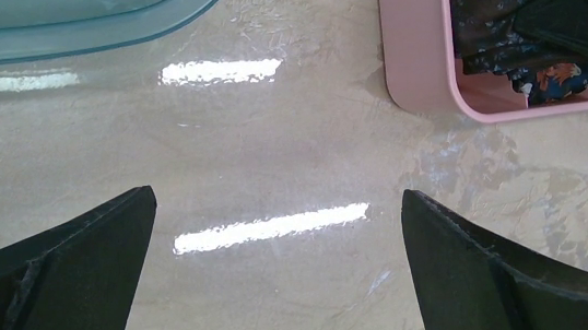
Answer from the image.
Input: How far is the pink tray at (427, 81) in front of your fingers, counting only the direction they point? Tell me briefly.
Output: 11.4 centimeters or so.
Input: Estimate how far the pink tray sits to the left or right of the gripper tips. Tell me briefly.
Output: Close to 8.7 centimeters to the right.
